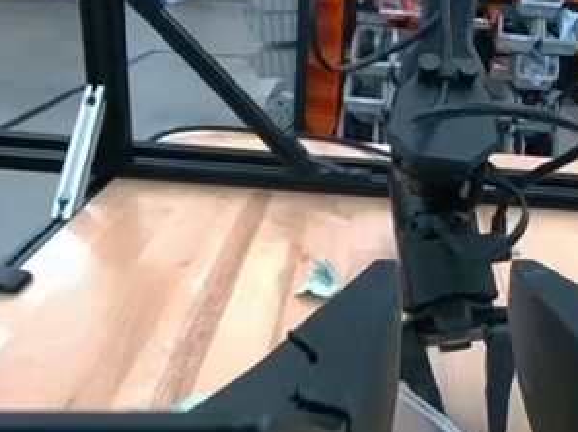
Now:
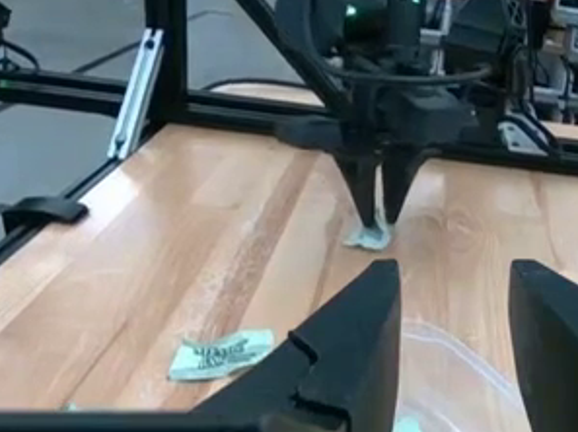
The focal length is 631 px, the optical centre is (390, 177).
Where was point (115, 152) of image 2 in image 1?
[59, 212]
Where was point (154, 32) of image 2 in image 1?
[95, 87]
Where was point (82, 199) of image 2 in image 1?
[25, 265]
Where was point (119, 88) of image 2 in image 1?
[62, 144]
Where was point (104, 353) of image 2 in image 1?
hidden
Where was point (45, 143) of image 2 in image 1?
out of view
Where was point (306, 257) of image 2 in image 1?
[259, 311]
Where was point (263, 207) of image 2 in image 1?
[214, 260]
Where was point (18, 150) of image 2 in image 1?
out of view
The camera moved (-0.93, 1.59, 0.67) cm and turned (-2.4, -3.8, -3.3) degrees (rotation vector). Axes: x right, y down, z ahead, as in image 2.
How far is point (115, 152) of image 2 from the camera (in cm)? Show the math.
In image 1: (59, 212)
Lens distortion: small
Corrected for the turn = (59, 212) rotated by (2.4, 3.8, 3.3) degrees = (110, 168)
Disparity in y = 168 - 152 = 16 px
Pixels from centre = 168 - 177 = -9 px
Depth = (focal length · move down - pixels from centre · move ahead) / disparity = (631 · 1.59 - (-9) · 0.67) / 16 = (1003.29 - (-6.03)) / 16 = 1009.32 / 16 = 63.1 cm
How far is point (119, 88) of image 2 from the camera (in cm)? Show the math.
In image 1: (62, 144)
Lens distortion: small
Corrected for the turn = (62, 144) rotated by (2.4, 3.8, 3.3) degrees = (115, 102)
Disparity in y = 102 - 88 = 14 px
Pixels from centre = 102 - 177 = -75 px
Depth = (focal length · move down - pixels from centre · move ahead) / disparity = (631 · 1.59 - (-75) · 0.67) / 14 = (1003.29 - (-50.25)) / 14 = 1053.54 / 14 = 75.3 cm
